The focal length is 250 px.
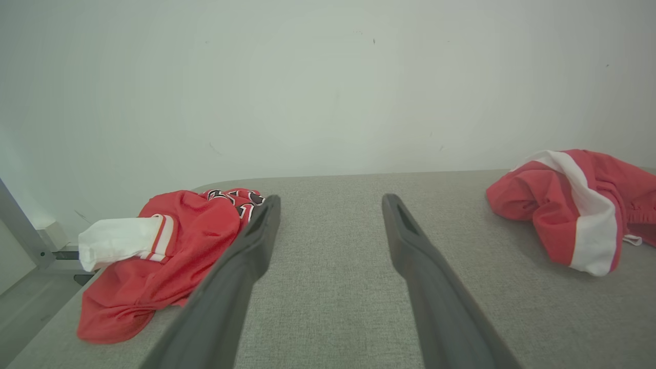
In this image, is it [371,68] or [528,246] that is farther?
[371,68]

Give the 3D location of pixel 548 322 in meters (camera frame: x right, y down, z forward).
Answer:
(0.192, 0.110, 0.206)

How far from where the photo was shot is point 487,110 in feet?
1.936

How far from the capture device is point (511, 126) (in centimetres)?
60.7

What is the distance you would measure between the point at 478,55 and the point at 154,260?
0.709 m

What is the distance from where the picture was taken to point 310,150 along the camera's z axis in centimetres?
63.1

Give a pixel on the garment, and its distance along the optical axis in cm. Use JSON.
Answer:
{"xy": [563, 204], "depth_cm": 23.9}

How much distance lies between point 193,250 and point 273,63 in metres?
0.466

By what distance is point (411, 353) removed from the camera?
0.194 m

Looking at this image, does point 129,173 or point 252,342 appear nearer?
point 252,342

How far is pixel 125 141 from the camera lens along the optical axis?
0.613 metres

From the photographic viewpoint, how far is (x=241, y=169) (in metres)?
0.651

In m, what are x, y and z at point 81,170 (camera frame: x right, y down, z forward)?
(-0.681, -0.073, 0.645)

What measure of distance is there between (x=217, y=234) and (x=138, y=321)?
0.336ft

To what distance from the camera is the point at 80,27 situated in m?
0.498

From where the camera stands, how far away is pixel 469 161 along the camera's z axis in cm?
64.6

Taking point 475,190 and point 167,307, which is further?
point 475,190

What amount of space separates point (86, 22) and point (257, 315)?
28.56 inches

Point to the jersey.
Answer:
(179, 240)
